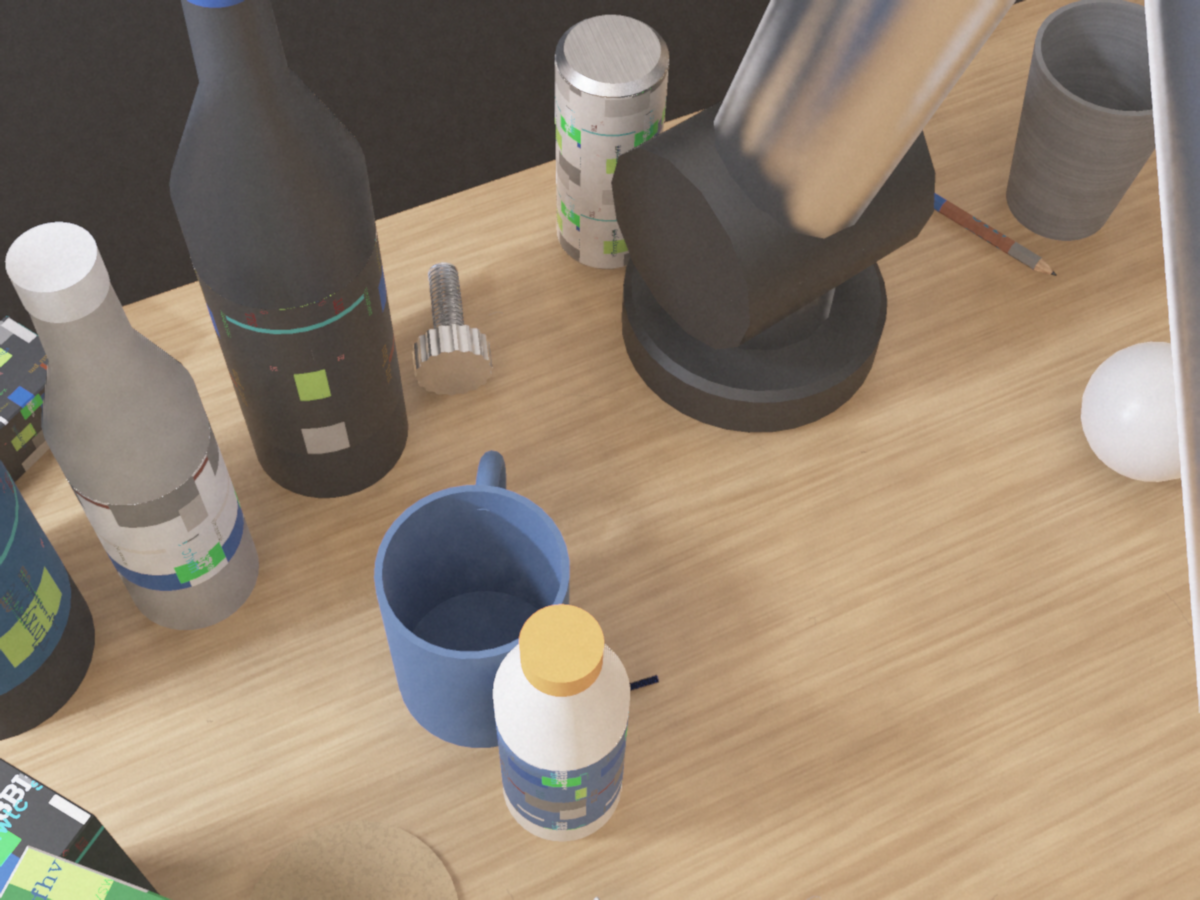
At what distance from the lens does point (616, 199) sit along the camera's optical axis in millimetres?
710

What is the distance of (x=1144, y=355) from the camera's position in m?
0.708

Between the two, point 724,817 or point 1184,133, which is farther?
point 724,817

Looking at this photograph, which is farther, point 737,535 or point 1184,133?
point 737,535

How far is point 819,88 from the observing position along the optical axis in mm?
560

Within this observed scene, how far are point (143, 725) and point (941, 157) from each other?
0.519 m

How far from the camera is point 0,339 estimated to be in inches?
28.64

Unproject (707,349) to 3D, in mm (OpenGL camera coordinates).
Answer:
(52, 49, -738)

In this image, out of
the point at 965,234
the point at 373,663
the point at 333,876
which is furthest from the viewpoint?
the point at 965,234

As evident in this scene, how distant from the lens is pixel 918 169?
26.63 inches

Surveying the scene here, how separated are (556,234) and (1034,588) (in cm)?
30.9

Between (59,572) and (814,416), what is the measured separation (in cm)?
35.7

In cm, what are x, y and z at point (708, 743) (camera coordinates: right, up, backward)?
(4.8, -12.9, -66.9)

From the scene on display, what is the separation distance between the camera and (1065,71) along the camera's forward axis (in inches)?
31.45

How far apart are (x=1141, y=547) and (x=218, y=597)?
16.98 inches

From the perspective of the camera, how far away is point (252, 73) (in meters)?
0.528

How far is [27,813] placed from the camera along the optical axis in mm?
495
